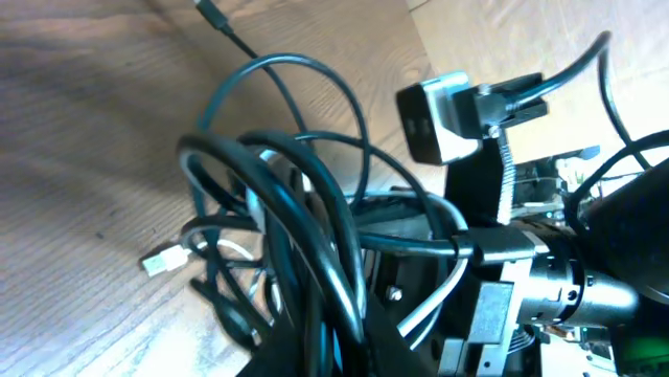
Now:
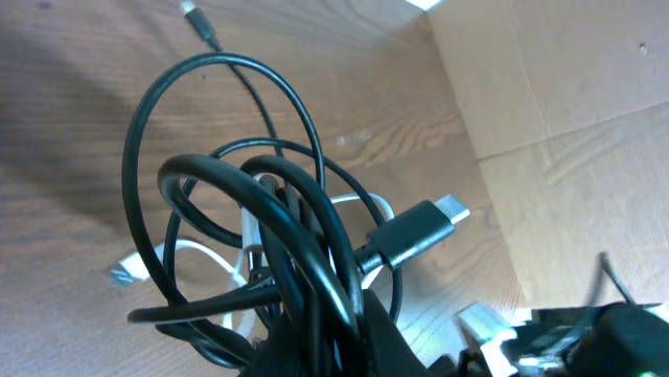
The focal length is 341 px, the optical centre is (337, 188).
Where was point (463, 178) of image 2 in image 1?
[391, 33]
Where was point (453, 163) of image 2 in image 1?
[375, 14]
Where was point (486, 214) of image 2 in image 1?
[423, 76]
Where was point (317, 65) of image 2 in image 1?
out of view
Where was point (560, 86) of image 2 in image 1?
out of view
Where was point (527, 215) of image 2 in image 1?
[469, 70]
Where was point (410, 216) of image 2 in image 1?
moved
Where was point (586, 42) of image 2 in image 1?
out of view
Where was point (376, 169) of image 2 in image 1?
[252, 21]
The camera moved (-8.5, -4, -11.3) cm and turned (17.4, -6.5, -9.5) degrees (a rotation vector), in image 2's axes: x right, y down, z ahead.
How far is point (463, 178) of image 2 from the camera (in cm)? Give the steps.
Match in image 1: (391, 33)
Lens distortion: small
Corrected for the turn = (391, 33) rotated by (-17.4, 6.5, 9.5) degrees = (441, 156)
Disparity in x = 441 - 463 = -22 px
Pixels from centre = 441 - 337 = 104 px
Depth = (focal length * move right - pixels from centre * move ahead) / disparity = (341 * (-8.5) - 104 * (-11.3)) / (-22) = (-2898.5 - (-1175.2)) / (-22) = -1723.3 / (-22) = 78.3 cm
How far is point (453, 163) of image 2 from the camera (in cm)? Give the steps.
Match in image 1: (375, 14)
Lens distortion: small
Corrected for the turn = (375, 14) rotated by (-17.4, 6.5, 9.5) degrees = (428, 138)
Disparity in x = 428 - 453 = -25 px
Pixels from centre = 428 - 337 = 91 px
Depth = (focal length * move right - pixels from centre * move ahead) / disparity = (341 * (-8.5) - 91 * (-11.3)) / (-25) = (-2898.5 - (-1028.3)) / (-25) = -1870.2 / (-25) = 74.8 cm
